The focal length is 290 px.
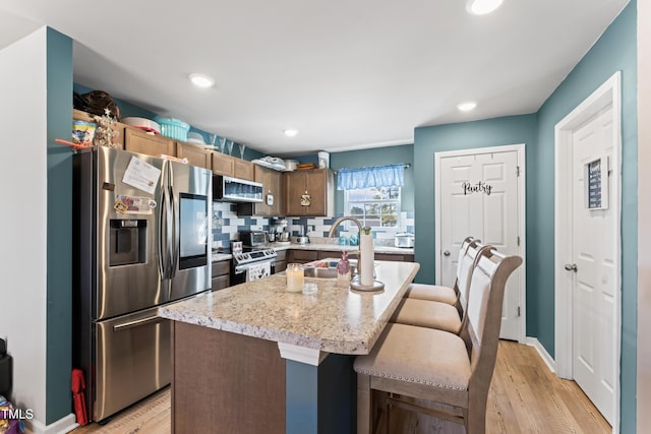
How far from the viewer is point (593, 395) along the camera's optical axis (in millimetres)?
2008

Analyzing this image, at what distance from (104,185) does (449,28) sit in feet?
7.51

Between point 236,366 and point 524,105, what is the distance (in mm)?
3254

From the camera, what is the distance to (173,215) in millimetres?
2242

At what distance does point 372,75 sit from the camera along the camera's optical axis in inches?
88.7

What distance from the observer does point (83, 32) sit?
68.3 inches

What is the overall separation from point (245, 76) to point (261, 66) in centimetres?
22

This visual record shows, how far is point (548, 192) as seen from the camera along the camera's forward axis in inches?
102

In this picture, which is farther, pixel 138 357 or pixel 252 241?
pixel 252 241

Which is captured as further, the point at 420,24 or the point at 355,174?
the point at 355,174

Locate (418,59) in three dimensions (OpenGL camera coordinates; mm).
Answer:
(644, 1092, -2020)

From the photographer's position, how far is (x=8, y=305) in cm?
185

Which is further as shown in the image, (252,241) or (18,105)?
(252,241)

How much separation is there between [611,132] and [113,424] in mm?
3571

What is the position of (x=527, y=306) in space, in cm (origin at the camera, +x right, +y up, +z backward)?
(207, -92, -299)

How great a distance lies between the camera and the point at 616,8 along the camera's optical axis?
154 centimetres

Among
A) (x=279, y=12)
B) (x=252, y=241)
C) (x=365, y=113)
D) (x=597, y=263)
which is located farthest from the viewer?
(x=252, y=241)

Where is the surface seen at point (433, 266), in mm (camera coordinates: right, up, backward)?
(1240, -570, -3338)

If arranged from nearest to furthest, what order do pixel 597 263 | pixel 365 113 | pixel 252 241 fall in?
pixel 597 263 < pixel 365 113 < pixel 252 241

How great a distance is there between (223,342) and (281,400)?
30 cm

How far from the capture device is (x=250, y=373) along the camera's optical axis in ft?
3.47

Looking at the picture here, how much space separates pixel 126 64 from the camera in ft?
6.81

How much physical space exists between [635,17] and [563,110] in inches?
38.6
